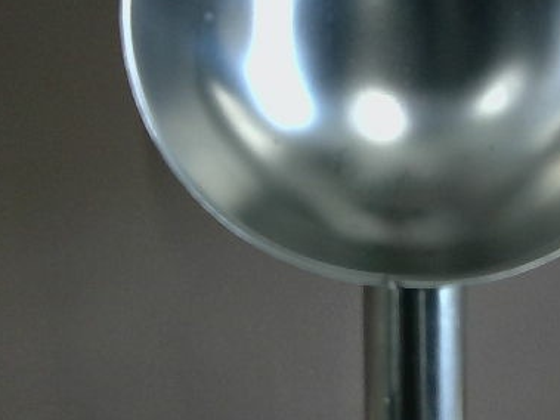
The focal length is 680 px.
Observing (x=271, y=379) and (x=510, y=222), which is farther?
(x=271, y=379)

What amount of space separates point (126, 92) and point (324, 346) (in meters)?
0.10

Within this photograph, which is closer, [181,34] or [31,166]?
[181,34]

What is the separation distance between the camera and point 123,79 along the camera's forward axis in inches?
7.40

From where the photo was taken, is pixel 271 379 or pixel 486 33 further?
pixel 271 379

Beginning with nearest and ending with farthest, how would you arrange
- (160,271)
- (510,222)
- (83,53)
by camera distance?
1. (510,222)
2. (83,53)
3. (160,271)

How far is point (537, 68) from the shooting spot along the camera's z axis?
0.13 meters

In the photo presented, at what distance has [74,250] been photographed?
0.21 metres

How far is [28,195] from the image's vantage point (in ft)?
0.67

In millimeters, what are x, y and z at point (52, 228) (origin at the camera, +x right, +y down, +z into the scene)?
(-66, 5, 209)

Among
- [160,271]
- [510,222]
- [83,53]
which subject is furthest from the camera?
[160,271]

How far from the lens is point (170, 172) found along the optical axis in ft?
0.66

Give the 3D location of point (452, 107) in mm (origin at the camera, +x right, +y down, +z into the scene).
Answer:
(33, -20, 129)

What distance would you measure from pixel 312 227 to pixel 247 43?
0.121ft

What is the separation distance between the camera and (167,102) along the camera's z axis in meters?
0.13

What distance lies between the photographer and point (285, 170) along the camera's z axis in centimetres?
12.6

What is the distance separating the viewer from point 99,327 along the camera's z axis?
0.23 metres

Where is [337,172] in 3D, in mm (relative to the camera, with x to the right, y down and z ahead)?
(11, -7, 127)

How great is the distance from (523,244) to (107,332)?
0.486ft

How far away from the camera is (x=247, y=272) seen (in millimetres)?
217

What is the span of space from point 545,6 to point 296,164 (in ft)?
0.19

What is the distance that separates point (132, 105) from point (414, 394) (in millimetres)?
118
